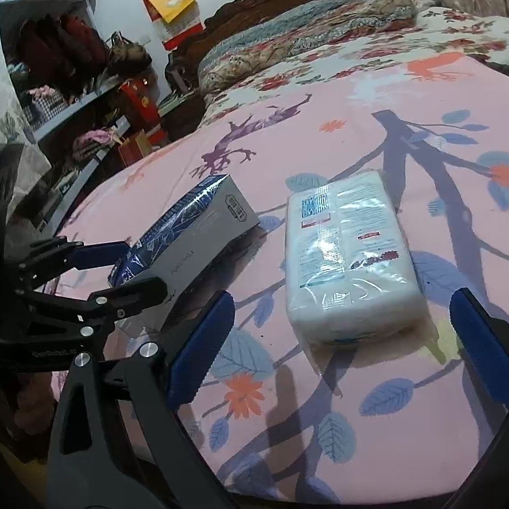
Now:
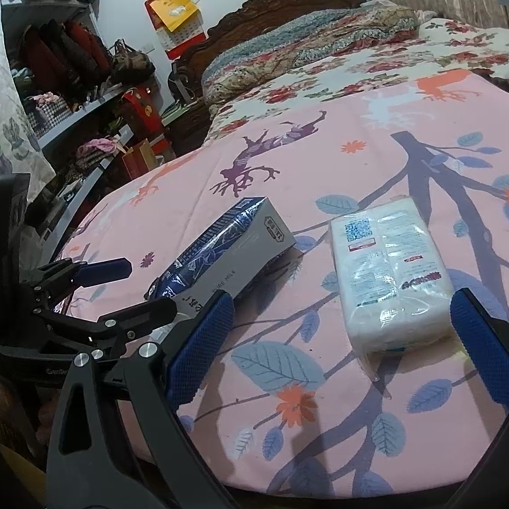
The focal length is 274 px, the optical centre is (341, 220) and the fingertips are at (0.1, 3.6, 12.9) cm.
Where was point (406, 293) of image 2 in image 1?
[356, 275]
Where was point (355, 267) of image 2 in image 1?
[305, 245]
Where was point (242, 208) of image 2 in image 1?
[203, 186]
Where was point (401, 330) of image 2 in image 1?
[348, 317]
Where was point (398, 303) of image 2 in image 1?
[345, 285]
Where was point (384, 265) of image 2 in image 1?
[335, 242]
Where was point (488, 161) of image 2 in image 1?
[474, 137]
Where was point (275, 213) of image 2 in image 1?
[237, 191]
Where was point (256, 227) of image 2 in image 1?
[217, 206]
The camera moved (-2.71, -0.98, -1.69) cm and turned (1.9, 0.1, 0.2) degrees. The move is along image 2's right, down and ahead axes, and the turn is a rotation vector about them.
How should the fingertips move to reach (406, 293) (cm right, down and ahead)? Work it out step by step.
Same point in image 1: (356, 275)
Lens distortion: small
With the camera's turn undone = (356, 275) rotated by (-1.9, -0.1, -0.2) degrees = (356, 284)
Disparity in x = 356 - 406 = -50 px
Pixels from centre = 356 - 341 = 15 px
Depth = (focal length * move right - pixels from centre * move ahead) / disparity = (274 * (-2.71) - 15 * (-1.69)) / (-50) = (-742.54 - (-25.35)) / (-50) = -717.19 / (-50) = 14.3 cm
Right of the camera: about 3.6 cm
Down from the camera: about 4.0 cm
Offset = (right, down, depth) - fingertips = (3.6, 4.0, 14.3) - (0.1, 3.6, 12.9) = (3.5, 0.4, 1.4) cm
Would the fingertips close on that exact spot? maybe
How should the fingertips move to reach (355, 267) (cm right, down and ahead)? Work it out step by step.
Same point in image 1: (305, 245)
Lens distortion: small
With the camera's turn undone = (305, 245) rotated by (-1.9, -0.1, -0.2) degrees = (304, 254)
Disparity in x = 304 - 355 = -51 px
Pixels from centre = 304 - 341 = -37 px
Depth = (focal length * move right - pixels from centre * move ahead) / disparity = (274 * (-2.71) - (-37) * (-1.69)) / (-51) = (-742.54 - 62.53) / (-51) = -805.07 / (-51) = 15.8 cm
Right of the camera = (x - centre x) * depth / focal length = (355 - 341) * 15.8 / 274 = 0.8 cm
Down from the camera = (y - centre y) * depth / focal length = (267 - 220) * 15.8 / 274 = 2.7 cm
Offset = (right, down, depth) - fingertips = (0.8, 2.7, 15.8) - (0.1, 3.6, 12.9) = (0.7, -0.9, 2.9) cm
Would the fingertips close on that exact spot? no
